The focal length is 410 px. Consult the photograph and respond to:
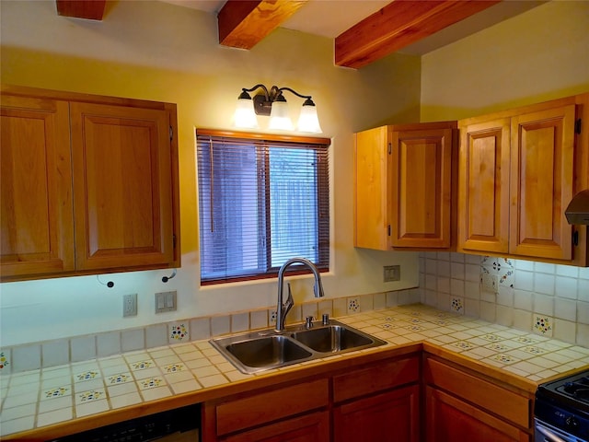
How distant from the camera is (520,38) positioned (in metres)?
2.24

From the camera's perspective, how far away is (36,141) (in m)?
1.51

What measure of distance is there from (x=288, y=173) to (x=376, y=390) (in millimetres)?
1271

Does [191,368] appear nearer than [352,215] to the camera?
Yes

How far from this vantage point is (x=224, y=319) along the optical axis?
2203mm

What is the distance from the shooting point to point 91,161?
1606mm

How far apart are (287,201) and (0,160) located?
141 cm

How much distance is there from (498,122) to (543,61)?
18.1 inches

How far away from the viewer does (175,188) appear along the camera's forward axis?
177 cm

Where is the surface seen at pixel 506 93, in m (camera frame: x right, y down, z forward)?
(1.20, -0.72, 2.32)

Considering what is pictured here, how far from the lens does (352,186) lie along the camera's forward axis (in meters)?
2.61

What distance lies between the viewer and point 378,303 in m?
2.73

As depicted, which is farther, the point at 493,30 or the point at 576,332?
the point at 493,30

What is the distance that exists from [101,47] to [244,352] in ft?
5.34

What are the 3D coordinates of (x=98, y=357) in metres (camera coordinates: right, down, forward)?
(-0.91, 0.63, 1.90)

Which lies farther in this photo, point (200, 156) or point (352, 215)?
point (352, 215)

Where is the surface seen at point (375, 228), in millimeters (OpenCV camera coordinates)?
(480, 47, 2445)

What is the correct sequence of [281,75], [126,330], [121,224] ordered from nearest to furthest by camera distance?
[121,224] < [126,330] < [281,75]

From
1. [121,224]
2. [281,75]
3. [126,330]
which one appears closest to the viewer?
[121,224]

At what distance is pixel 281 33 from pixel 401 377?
1.97m

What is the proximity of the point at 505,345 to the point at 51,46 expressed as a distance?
2526mm

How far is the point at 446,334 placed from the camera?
221 centimetres

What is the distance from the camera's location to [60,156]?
155 cm
